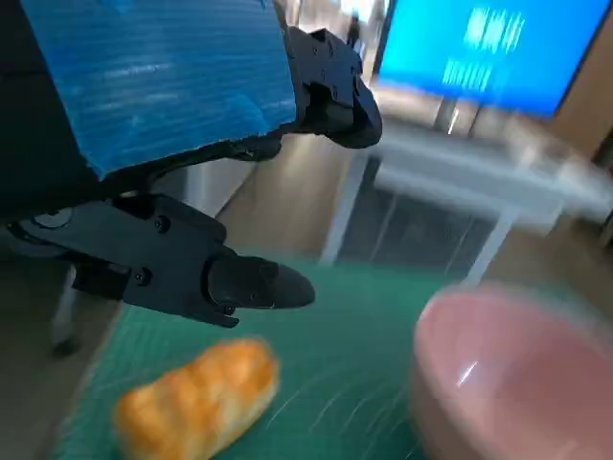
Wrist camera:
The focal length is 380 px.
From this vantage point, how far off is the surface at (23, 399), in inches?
It's about 32.7 in away.
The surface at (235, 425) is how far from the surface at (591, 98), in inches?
That's roughly 140.1 in.
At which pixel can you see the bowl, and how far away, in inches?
(521, 374), 12.6 in
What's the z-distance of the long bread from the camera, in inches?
Looks like 9.0 in.
